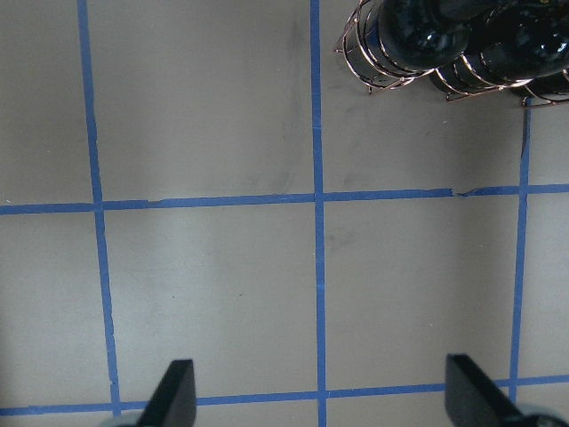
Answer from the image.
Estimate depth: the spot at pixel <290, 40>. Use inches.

17.3

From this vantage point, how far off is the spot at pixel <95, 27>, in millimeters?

427

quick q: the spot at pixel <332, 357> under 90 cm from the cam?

Yes.

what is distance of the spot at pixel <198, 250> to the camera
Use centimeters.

46.4

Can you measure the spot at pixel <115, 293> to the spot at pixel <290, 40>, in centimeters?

34.1

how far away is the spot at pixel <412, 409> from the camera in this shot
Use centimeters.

50.3

